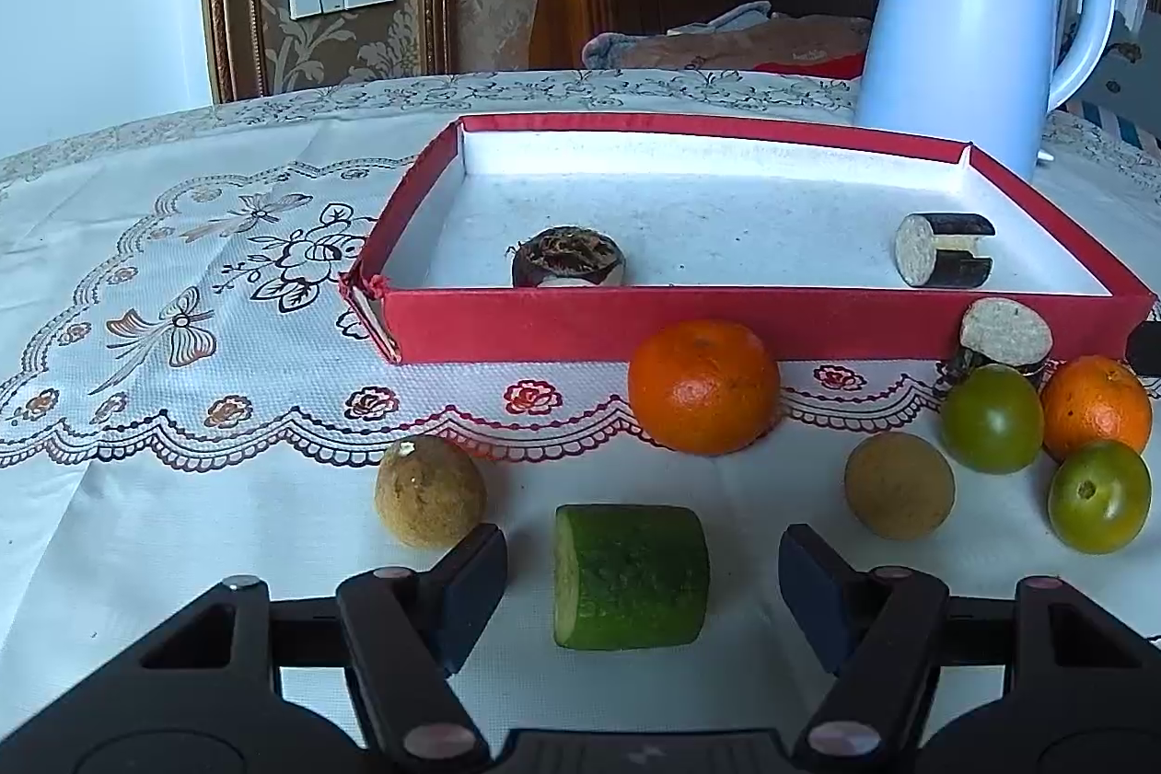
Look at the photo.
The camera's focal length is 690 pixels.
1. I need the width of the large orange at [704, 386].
About 4.4 cm.
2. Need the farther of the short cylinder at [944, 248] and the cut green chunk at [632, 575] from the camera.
The short cylinder.
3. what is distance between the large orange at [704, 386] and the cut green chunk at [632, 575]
About 6.8 cm.
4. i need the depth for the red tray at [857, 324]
About 23.1 cm.
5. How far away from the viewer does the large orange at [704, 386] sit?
About 18.8 cm.
